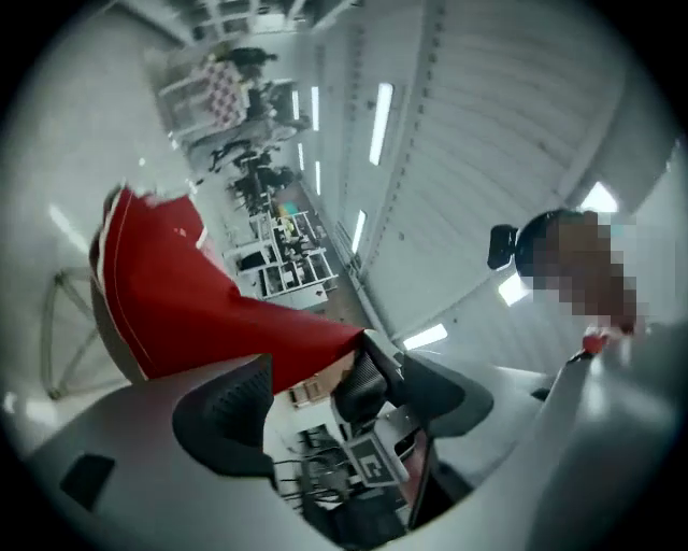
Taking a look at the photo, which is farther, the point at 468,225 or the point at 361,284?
the point at 361,284

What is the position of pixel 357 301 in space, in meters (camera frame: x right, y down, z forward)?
(0.454, 0.785, 4.644)

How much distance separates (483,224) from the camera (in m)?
1.45

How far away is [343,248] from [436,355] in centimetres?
391.9

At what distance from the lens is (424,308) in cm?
285.4

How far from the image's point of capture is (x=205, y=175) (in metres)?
1.74

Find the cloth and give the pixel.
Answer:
(173, 292)

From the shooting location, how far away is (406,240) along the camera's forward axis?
279.7 centimetres

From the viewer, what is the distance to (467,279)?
72.99 inches

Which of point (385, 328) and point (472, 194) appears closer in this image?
point (472, 194)

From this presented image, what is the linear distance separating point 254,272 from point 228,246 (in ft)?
4.71

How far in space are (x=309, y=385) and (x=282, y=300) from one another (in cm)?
212.7

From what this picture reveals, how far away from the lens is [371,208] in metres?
3.46

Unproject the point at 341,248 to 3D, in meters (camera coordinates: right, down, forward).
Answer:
(-0.017, -0.891, 5.299)

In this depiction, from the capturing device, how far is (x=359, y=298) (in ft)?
15.18

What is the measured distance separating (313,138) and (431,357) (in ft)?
22.58

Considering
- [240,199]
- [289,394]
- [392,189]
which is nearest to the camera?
[392,189]

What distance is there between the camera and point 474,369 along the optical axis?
6.266 ft
